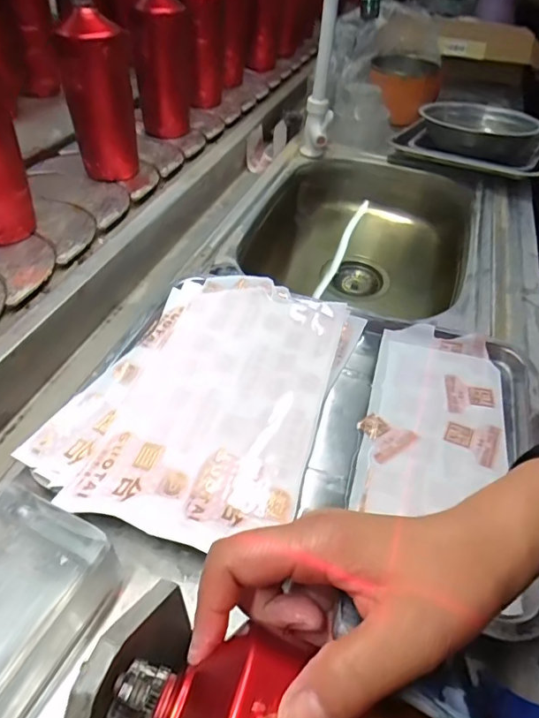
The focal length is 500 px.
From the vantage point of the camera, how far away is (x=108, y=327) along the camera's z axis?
57.4 centimetres

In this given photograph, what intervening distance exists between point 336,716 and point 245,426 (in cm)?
27.5

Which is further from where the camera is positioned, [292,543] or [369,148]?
[369,148]

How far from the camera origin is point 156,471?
393 mm

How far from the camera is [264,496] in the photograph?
385mm

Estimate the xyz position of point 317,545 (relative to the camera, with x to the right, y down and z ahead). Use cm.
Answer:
(2.0, 7.7, 20.9)

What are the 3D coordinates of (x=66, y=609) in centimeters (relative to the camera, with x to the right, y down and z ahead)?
(-11.8, 14.6, 30.2)

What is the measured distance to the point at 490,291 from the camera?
58.4 cm

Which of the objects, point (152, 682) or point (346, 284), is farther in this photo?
point (346, 284)

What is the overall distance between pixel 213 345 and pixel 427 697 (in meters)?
0.364

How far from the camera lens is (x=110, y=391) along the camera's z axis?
448 millimetres

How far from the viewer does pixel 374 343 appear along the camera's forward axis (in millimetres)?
514

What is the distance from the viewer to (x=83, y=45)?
22.59 inches

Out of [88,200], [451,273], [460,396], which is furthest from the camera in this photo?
[451,273]

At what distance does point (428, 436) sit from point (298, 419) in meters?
0.114

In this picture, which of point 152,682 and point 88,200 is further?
point 88,200

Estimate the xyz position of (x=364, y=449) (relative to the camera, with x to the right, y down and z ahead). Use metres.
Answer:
(0.080, 0.076, 0.421)

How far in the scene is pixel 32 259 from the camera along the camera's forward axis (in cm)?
55.1

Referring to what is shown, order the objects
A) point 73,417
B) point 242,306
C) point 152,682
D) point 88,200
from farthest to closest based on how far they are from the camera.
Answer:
point 88,200 > point 242,306 > point 73,417 > point 152,682

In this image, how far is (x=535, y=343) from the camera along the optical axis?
0.510m

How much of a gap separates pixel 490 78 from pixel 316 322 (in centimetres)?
109.2

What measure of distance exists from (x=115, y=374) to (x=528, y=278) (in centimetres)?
49.7

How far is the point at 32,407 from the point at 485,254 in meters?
0.564
